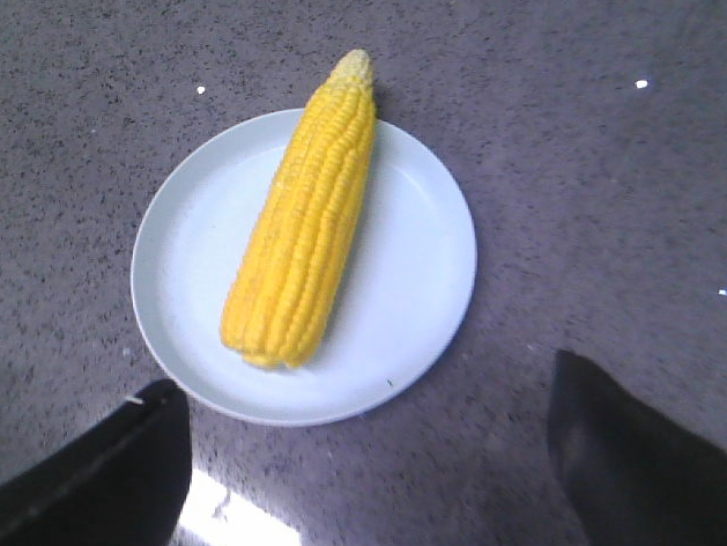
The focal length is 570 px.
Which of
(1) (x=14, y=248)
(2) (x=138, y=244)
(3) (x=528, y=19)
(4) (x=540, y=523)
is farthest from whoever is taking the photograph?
(3) (x=528, y=19)

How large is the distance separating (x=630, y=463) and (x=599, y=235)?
25.7 centimetres

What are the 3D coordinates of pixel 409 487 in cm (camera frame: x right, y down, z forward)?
(2.3, 10.5, 28.2)

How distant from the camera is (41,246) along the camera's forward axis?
13.21 inches

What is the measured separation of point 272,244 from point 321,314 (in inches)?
1.65

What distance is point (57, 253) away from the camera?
33.4cm

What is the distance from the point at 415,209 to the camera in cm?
32.5

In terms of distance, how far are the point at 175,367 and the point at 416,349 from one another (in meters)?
0.123

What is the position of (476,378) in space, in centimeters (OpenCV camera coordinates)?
(5.9, 5.5, 29.8)

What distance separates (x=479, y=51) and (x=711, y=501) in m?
0.347

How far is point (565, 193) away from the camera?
0.332 meters

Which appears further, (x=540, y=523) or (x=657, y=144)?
(x=657, y=144)

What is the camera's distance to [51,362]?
1.022ft

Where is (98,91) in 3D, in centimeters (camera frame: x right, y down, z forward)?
(-17.3, -11.8, 37.2)

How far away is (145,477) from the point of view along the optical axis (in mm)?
97

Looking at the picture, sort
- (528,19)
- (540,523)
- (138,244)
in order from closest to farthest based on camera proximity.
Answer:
(540,523) → (138,244) → (528,19)

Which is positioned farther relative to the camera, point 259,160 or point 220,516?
point 259,160

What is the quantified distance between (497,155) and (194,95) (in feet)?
0.646

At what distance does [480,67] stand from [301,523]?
0.941ft

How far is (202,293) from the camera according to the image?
1.043 feet

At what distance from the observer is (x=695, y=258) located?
0.316 meters

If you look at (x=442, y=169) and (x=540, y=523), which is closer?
(x=540, y=523)

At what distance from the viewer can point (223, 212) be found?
1.097 ft
